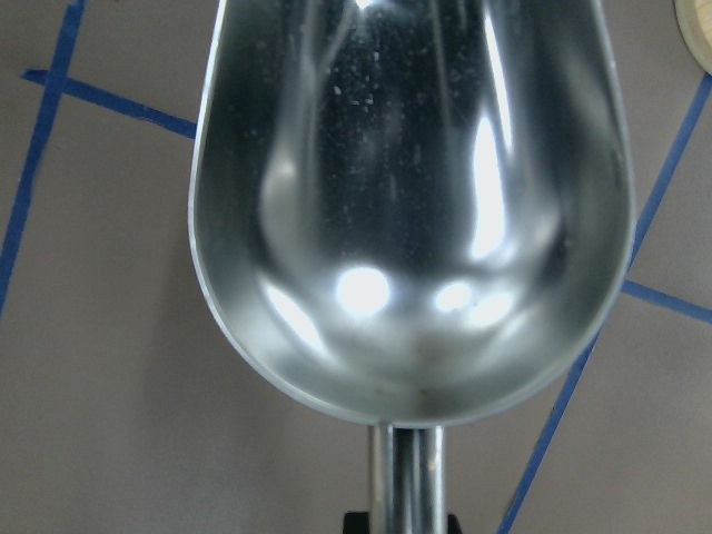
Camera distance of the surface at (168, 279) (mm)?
341 mm
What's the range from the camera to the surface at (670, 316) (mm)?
395 mm
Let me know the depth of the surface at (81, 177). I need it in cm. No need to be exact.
32 cm
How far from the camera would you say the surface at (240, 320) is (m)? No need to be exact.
0.13 m
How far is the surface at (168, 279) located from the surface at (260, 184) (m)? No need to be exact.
0.22 m
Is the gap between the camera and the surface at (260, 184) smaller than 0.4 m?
Yep
